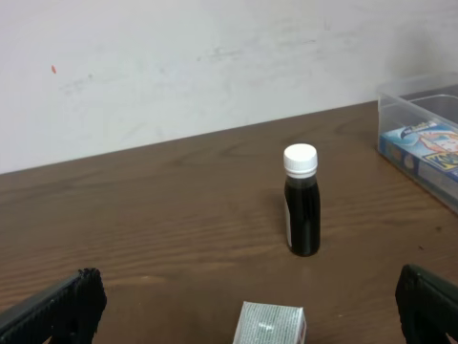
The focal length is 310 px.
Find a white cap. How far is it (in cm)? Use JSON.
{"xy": [301, 153], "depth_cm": 27.6}
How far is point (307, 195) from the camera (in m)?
0.29
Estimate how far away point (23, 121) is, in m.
0.56
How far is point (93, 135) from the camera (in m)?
0.59
